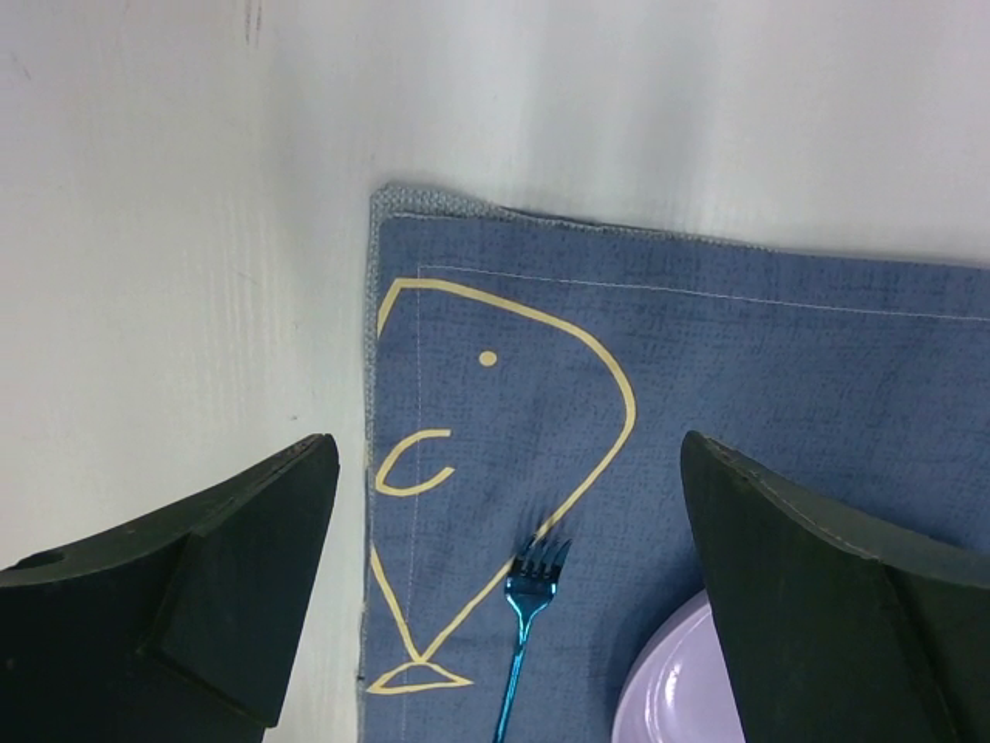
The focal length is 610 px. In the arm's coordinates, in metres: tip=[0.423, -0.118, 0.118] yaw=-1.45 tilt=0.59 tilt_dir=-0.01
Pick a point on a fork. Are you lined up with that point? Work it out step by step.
Fork: at (534, 571)
Spot straight below the gripper: (489, 354)
Gap right in the image ≈ 0.018 m
Gap up in the image ≈ -0.105 m
Image right, in the arm's axes = (cos(yaw), sin(yaw)) = (cos(-1.45), sin(-1.45)) = (0.121, -0.993)
Image up, in the arm's axes = (-sin(yaw), cos(yaw)) = (0.993, 0.121)
Move = gap right × image right + gap up × image up = 0.018 × (0.121, -0.993) + (-0.105) × (0.993, 0.121) = (-0.102, -0.031) m
New position = tip + move = (0.423, -0.118) + (-0.102, -0.031) = (0.321, -0.149) m
Length of the move = √((-0.102)² + (-0.031)²) = 0.107 m
Lined up (within 0.02 m)? 0.107 ≥ 0.02, so no
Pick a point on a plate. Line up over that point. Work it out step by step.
Plate: at (675, 700)
Spot straight below the gripper: (489, 354)
Gap right in the image ≈ 0.090 m
Gap up in the image ≈ -0.185 m
Image right, in the arm's axes = (cos(yaw), sin(yaw)) = (cos(-1.45), sin(-1.45)) = (0.121, -0.993)
Image up, in the arm's axes = (-sin(yaw), cos(yaw)) = (0.993, 0.121)
Move = gap right × image right + gap up × image up = 0.090 × (0.121, -0.993) + (-0.185) × (0.993, 0.121) = (-0.173, -0.112) m
New position = tip + move = (0.423, -0.118) + (-0.173, -0.112) = (0.250, -0.230) m
Length of the move = √((-0.173)² + (-0.112)²) = 0.206 m
Lined up before moving (within 0.02 m)? 0.206 ≥ 0.02, so no
